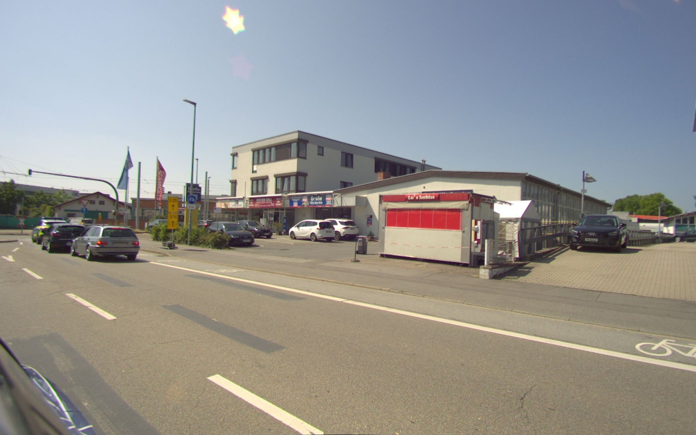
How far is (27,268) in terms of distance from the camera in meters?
12.0

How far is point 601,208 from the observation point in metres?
41.3

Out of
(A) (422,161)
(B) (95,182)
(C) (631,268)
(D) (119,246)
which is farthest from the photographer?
(A) (422,161)

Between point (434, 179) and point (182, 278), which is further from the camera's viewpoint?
point (434, 179)

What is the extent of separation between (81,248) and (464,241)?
610 inches

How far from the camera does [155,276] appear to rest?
34.7 feet

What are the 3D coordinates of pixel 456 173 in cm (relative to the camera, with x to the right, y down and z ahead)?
(794, -289, 2516)

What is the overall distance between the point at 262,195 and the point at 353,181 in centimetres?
1097

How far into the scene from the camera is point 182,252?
65.9 ft

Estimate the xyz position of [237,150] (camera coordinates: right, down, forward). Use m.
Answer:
(-13.47, -8.29, 46.61)

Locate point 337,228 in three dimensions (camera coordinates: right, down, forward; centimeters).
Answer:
(-40, 99, 2981)

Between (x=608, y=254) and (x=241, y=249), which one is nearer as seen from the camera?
(x=608, y=254)

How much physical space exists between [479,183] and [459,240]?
11.7 metres

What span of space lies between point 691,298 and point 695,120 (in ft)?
95.4

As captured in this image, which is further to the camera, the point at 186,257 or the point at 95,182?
the point at 95,182

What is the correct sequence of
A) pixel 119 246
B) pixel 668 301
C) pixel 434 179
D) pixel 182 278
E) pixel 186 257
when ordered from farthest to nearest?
pixel 434 179 > pixel 186 257 > pixel 119 246 > pixel 182 278 > pixel 668 301

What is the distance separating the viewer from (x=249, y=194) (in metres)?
44.2

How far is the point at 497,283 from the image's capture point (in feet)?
33.7

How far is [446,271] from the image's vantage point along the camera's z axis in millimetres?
12714

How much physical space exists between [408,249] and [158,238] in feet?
66.1

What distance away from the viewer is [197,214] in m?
27.5

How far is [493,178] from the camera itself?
23.4 metres

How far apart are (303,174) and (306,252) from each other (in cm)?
1896
